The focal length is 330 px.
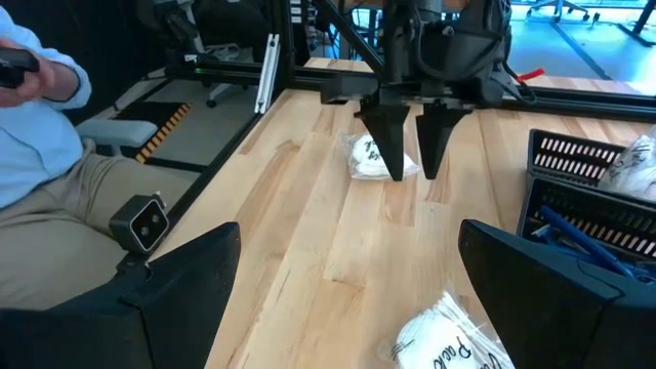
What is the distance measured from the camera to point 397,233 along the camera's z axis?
38.2 cm

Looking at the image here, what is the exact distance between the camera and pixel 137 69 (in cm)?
287.9

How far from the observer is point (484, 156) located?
49.8 cm

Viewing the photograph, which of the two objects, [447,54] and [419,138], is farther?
[419,138]

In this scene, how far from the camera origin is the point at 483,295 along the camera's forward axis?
9.5 centimetres

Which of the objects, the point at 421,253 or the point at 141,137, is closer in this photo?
the point at 421,253

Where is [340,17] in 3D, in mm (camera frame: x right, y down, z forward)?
(25, -285, 578)

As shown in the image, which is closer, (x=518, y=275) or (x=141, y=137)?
(x=518, y=275)

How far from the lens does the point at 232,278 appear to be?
0.099m

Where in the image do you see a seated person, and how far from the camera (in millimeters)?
(42,163), 662 millimeters

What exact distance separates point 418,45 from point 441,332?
0.240 meters

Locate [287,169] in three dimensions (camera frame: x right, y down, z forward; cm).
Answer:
(-5.6, -1.9, 47.9)

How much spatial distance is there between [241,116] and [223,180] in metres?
2.048

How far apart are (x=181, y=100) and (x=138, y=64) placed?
0.703 m

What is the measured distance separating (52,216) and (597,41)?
14.893 feet

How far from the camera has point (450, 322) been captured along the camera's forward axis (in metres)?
0.278

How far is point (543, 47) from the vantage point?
3.261 metres

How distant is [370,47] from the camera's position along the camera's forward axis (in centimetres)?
60.8
